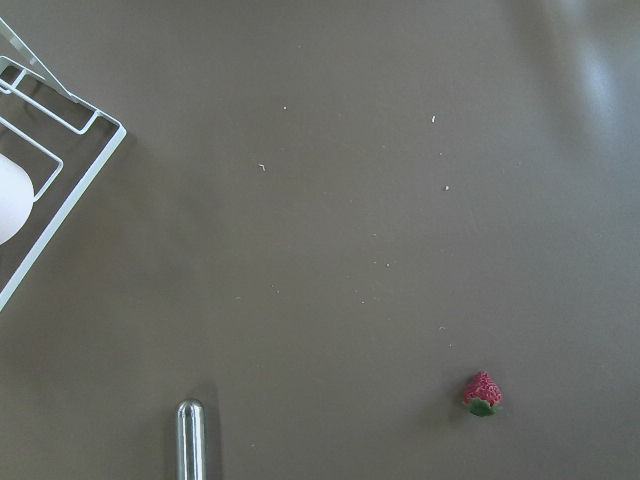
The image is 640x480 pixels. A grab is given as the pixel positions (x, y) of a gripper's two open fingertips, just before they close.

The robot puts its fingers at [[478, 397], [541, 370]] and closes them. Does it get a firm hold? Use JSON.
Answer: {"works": false, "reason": "finger_hits_object"}

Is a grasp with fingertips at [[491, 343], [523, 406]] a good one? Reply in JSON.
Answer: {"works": false, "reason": "misses"}

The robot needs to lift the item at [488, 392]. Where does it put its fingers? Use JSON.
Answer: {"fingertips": [[460, 374], [497, 414]]}

